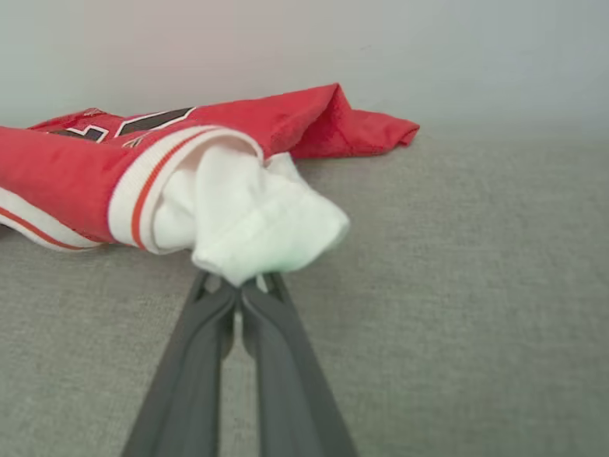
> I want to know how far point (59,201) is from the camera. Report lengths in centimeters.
around 15.7 cm
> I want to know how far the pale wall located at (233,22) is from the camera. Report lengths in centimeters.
around 37.0 cm
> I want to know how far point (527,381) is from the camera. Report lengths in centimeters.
around 17.2 cm
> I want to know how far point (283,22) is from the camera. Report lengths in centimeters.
around 37.0 cm
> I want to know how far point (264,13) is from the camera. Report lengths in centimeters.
around 36.4 cm
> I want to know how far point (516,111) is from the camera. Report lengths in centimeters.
around 44.4 cm
